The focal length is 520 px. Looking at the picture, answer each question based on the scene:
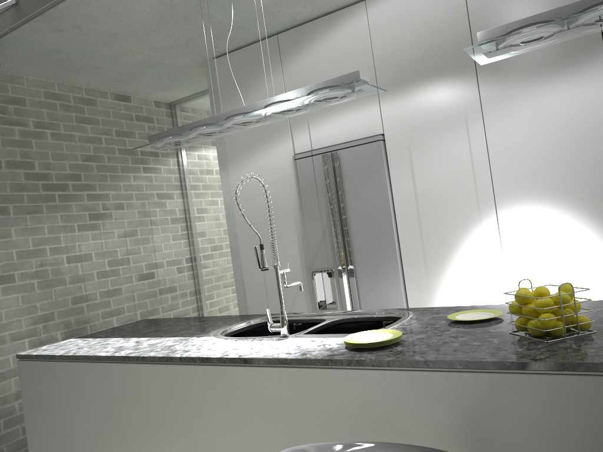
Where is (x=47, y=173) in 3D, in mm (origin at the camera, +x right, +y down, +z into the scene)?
(-2104, -432, 4324)

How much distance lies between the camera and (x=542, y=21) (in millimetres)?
1919

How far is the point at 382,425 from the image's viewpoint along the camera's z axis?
171 cm

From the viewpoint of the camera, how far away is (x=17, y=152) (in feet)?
13.6

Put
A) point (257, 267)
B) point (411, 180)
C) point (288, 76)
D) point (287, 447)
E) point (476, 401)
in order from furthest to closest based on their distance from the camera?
point (257, 267) > point (288, 76) > point (411, 180) > point (287, 447) > point (476, 401)

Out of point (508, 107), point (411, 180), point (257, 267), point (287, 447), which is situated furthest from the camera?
point (257, 267)

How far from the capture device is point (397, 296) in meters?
3.64

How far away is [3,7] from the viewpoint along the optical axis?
3.22 m

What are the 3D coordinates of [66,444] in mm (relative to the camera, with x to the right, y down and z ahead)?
(-1191, 1110, 2651)

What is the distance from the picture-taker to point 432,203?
11.5ft

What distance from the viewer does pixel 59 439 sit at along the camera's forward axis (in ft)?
8.80

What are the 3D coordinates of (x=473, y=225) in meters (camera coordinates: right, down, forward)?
(1.11, -0.01, 3.37)

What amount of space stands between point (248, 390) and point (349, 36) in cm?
271

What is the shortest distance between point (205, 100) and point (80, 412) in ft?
11.7

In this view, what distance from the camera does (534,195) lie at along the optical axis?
317 centimetres

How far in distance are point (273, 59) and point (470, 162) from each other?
1757 mm

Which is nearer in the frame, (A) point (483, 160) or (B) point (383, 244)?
(A) point (483, 160)

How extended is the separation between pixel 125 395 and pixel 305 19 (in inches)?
114

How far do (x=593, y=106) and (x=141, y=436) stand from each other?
295cm

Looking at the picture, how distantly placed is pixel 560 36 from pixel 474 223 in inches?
60.5

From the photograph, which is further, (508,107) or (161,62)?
(161,62)

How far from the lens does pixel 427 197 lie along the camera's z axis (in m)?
3.53

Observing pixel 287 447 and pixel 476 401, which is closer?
pixel 476 401
